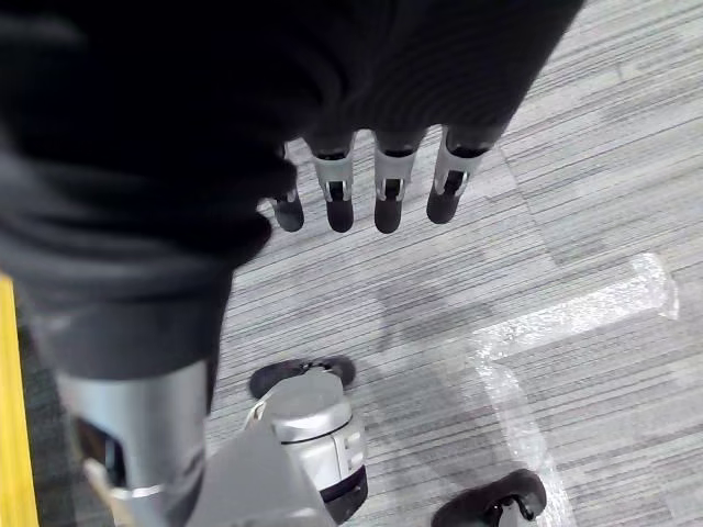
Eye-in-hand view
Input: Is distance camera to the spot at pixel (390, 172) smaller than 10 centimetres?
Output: no
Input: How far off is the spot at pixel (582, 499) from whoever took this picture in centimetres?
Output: 51.5 centimetres
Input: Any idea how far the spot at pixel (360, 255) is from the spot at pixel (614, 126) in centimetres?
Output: 46.4 centimetres
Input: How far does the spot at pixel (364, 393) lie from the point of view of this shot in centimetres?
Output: 59.6 centimetres
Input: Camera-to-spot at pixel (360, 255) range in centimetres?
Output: 62.8 centimetres
